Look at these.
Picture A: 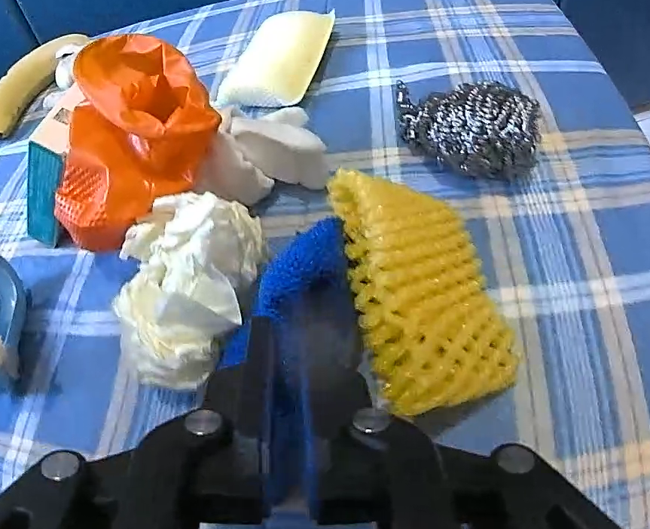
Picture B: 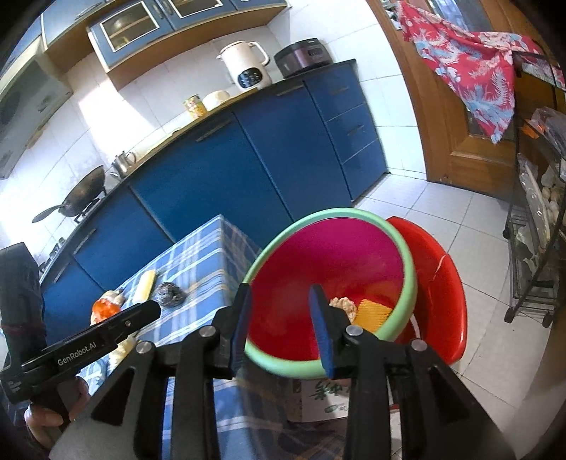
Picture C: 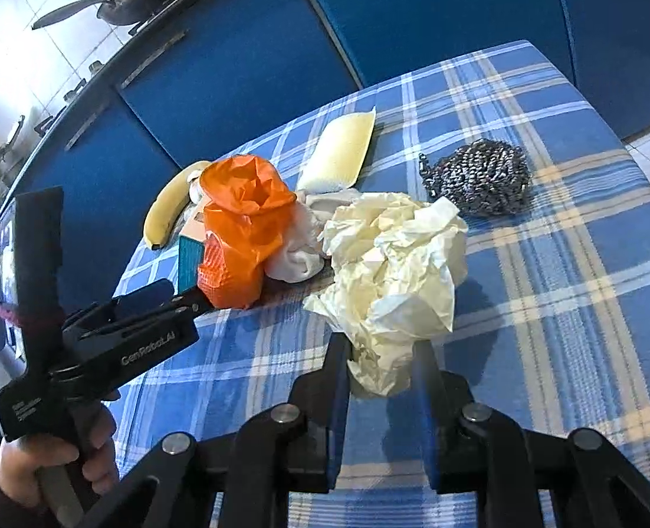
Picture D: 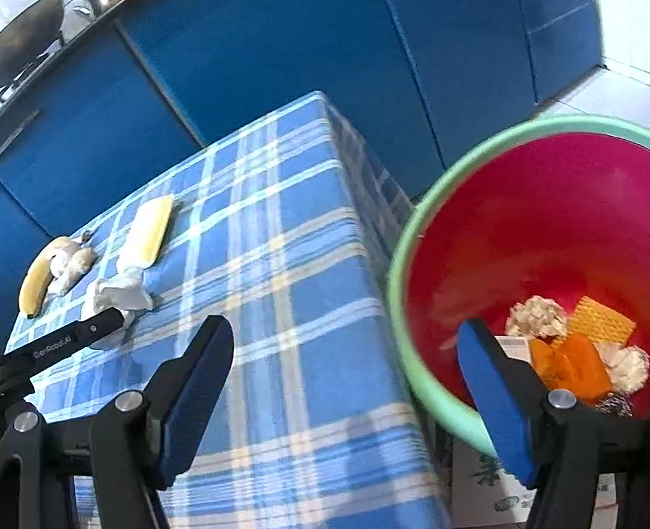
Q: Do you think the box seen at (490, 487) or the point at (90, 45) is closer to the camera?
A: box seen at (490, 487)
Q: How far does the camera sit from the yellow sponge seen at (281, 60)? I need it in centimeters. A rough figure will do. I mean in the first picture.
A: 25
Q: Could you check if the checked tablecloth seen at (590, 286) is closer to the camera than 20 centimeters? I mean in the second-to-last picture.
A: Yes
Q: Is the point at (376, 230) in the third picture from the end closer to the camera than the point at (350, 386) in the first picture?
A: No
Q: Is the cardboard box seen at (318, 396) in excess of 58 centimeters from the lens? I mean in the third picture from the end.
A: No
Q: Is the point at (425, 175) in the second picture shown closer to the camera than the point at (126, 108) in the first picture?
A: No
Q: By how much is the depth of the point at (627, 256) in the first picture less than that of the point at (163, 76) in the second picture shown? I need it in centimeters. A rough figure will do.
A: 71
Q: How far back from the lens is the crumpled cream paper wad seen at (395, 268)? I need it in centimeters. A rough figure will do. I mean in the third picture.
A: 12
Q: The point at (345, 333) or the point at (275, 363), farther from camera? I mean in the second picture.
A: point at (275, 363)
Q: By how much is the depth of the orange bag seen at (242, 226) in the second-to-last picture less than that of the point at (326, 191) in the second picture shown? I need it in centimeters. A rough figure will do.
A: 86
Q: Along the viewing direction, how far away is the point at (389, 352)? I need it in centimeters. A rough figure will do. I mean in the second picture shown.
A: 7
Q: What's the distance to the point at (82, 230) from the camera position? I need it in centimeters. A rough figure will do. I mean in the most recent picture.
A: 53
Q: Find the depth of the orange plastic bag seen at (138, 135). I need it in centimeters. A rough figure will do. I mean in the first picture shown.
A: 15
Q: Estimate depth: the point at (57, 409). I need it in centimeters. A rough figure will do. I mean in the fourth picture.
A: 29
